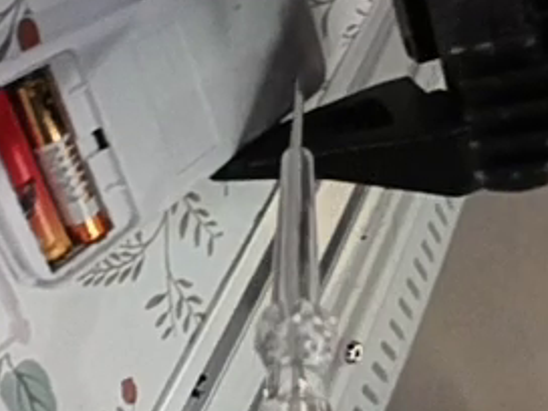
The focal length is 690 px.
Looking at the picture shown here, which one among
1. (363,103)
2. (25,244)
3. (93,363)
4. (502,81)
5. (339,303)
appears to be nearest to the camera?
(502,81)

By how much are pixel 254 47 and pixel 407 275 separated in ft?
0.505

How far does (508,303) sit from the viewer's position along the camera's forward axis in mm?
427

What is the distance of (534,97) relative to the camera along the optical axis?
98 mm

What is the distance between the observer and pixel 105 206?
168 millimetres

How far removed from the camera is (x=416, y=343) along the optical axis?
1.081ft

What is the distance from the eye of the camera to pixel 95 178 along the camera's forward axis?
0.165 meters

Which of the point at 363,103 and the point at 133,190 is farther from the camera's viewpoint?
the point at 363,103

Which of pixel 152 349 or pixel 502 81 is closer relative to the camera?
pixel 502 81

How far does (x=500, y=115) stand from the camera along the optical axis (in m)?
0.100

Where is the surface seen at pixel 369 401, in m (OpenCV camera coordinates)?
(0.042, 0.088, 0.296)

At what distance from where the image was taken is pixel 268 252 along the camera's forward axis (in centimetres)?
24.3

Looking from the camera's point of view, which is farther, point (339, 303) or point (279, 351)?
point (339, 303)

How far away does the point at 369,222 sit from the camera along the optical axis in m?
0.290

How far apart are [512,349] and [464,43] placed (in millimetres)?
389

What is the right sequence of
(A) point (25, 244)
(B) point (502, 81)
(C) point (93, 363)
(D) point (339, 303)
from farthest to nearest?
(D) point (339, 303), (C) point (93, 363), (A) point (25, 244), (B) point (502, 81)

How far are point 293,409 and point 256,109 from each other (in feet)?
0.412

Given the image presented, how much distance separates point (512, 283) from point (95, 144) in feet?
1.122

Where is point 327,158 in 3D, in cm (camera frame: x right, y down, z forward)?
(1.5, -1.3, 18.9)

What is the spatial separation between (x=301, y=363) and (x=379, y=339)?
0.207m

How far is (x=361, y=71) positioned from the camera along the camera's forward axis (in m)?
0.282

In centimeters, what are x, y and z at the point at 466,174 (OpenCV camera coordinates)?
(5.2, -0.8, 18.1)

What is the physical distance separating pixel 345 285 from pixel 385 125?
95mm
